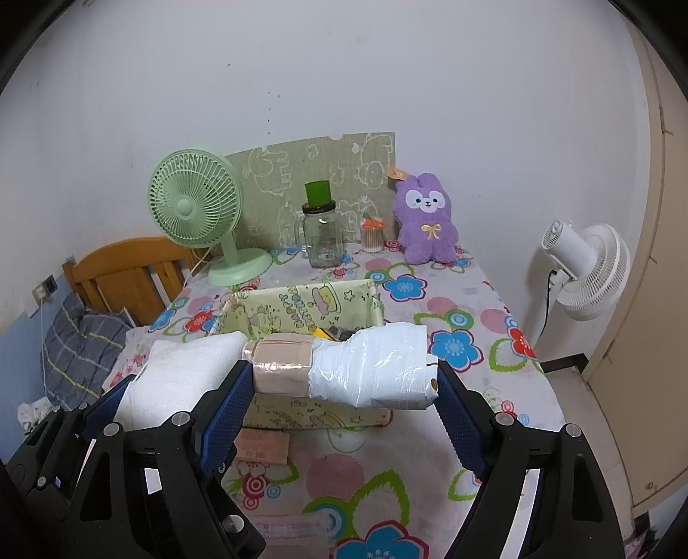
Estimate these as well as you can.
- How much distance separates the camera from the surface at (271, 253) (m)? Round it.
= 0.69
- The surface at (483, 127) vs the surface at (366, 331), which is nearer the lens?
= surface at (366, 331)
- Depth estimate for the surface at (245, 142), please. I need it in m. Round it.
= 0.56
